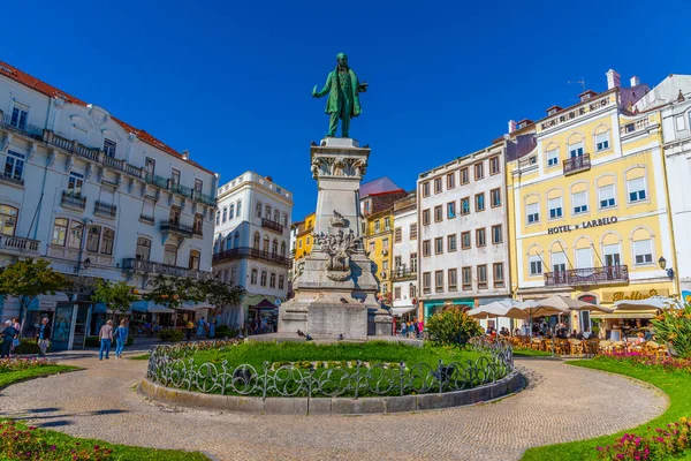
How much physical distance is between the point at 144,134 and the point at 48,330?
22.2 m

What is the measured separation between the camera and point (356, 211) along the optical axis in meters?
15.4

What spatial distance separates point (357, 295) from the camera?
1404 centimetres

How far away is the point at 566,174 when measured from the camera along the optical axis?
34.4 metres

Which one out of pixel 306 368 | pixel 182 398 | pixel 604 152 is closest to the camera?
pixel 182 398

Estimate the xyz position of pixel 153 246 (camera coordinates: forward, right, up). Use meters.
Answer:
(37.06, -15.98, -1.30)

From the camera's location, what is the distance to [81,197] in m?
31.3

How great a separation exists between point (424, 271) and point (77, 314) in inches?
1230

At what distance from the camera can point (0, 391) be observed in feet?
31.1

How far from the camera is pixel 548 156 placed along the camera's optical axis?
3622 cm

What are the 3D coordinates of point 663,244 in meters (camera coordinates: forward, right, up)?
(27.91, 19.98, -0.90)

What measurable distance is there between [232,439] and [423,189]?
140 ft

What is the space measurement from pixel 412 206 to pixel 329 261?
117 ft

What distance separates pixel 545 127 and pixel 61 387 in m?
37.9

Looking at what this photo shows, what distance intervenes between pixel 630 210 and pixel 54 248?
1509 inches

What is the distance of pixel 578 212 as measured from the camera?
1310 inches

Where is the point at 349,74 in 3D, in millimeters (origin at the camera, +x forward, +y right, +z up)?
(17359, 157, 6090)

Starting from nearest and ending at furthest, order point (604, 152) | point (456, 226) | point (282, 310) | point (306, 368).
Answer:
point (306, 368) → point (282, 310) → point (604, 152) → point (456, 226)

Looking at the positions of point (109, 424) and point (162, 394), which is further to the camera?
point (162, 394)

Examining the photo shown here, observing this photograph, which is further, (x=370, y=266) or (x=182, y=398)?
(x=370, y=266)

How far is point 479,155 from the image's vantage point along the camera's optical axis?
41656 mm

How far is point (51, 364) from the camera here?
45.6ft

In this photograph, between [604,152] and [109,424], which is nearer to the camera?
[109,424]
